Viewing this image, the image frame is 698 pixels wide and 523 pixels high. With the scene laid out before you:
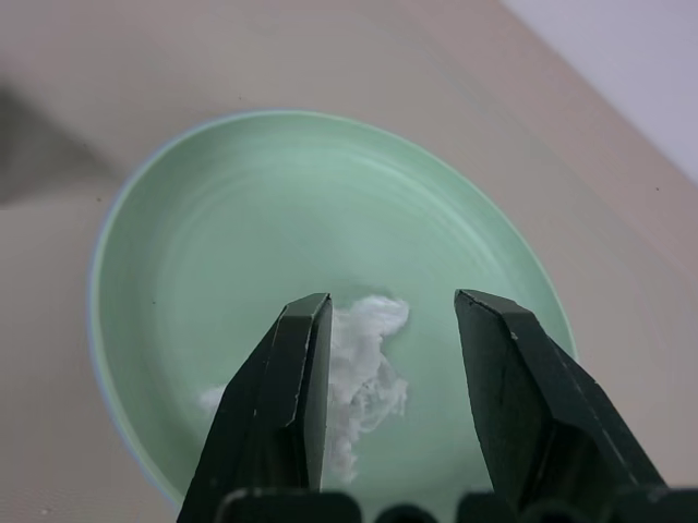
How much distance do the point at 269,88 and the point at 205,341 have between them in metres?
0.16

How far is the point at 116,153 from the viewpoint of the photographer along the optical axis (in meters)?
0.18

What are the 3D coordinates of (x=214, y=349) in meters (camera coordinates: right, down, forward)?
(-0.046, 0.031, 0.154)

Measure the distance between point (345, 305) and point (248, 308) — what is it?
45mm

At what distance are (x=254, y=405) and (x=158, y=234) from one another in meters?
0.12

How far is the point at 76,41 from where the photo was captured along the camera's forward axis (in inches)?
8.00

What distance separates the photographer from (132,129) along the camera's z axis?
18.8 centimetres

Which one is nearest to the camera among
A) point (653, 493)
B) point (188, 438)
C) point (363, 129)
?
point (653, 493)

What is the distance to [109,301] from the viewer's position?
0.14m

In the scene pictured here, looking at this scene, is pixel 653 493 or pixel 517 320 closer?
pixel 653 493

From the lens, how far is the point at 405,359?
7.30 inches

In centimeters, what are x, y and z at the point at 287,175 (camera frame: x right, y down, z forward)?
(-2.6, -4.1, 20.4)

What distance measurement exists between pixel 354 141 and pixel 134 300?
13.3cm

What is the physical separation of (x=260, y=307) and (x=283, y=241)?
0.114ft

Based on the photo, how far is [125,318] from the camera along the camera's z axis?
0.465 feet

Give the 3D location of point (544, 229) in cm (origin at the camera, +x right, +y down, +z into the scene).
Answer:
(14.8, -2.4, 31.5)

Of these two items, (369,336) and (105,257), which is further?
(369,336)

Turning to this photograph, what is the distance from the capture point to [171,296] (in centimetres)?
15.8

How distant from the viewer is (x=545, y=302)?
240 mm

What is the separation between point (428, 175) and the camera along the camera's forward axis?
240 millimetres

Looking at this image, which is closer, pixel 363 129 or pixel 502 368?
pixel 502 368

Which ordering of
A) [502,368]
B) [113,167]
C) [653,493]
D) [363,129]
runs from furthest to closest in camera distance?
[363,129] → [113,167] → [502,368] → [653,493]

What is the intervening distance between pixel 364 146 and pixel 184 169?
9.4 cm
